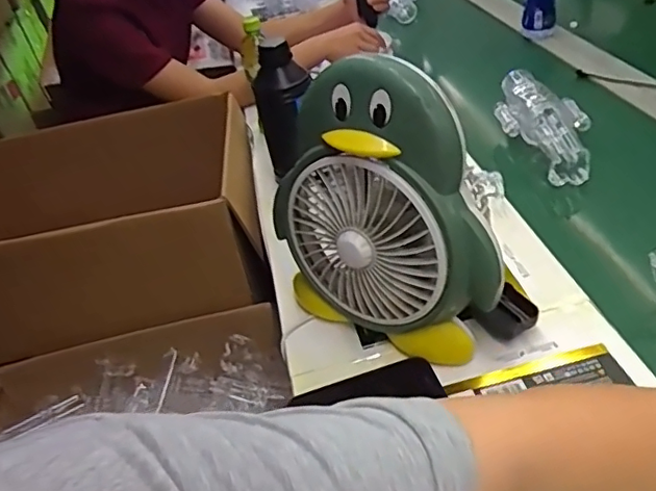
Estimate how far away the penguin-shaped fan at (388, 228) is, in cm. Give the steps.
Opposite edges: (346, 57), (444, 365)
Actual size ≈ 31.8 cm
Size in pixels = √((444 - 346)² + (365 - 57)²) = 323 px
Focal length ≈ 580 px
Depth = focal length × actual size / size in pixels = 580 × 31.8 / 323 = 57.1 cm
